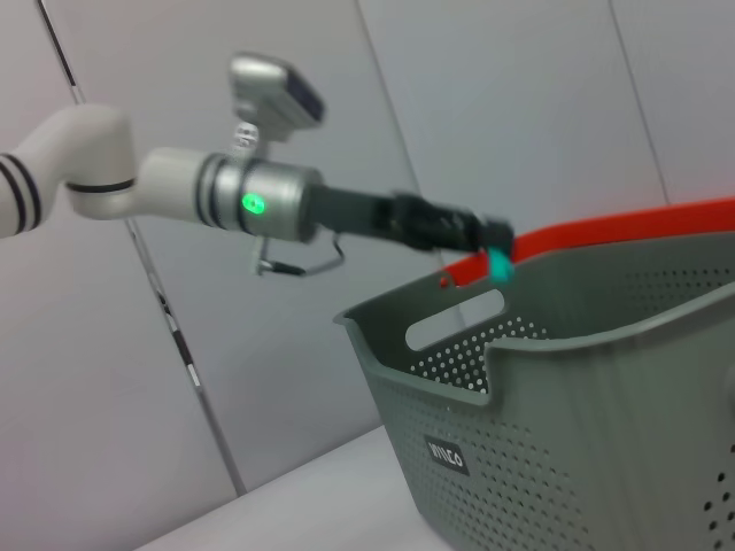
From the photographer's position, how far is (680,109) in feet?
1.819

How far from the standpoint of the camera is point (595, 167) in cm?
65.1

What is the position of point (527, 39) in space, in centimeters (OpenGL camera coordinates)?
(14.7, 22.9, -67.4)

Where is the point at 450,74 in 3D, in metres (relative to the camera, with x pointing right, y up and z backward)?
(0.086, 0.230, -0.788)

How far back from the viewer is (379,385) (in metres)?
0.539

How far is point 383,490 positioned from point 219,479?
230mm

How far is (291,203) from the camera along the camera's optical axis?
0.491m

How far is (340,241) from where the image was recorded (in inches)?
34.83

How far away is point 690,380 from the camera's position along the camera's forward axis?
0.312 metres

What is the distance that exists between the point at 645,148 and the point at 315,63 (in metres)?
0.443

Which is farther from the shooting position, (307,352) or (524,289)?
(307,352)

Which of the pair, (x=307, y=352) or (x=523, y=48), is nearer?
(x=523, y=48)

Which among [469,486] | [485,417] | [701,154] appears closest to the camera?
[485,417]

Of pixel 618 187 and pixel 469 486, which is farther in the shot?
pixel 618 187

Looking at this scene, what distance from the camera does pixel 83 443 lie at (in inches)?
30.47

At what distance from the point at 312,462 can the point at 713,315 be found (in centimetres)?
61.7

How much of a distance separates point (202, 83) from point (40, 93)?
17.4cm

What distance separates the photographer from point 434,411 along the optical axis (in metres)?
0.453

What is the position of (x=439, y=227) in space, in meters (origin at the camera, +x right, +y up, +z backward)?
(0.045, 0.035, -0.484)

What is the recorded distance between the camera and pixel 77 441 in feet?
2.533

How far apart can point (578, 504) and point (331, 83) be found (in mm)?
664

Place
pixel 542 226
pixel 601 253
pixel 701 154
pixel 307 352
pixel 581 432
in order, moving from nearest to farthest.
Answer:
pixel 581 432 < pixel 701 154 < pixel 601 253 < pixel 542 226 < pixel 307 352

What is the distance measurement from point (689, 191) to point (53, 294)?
2.108 feet
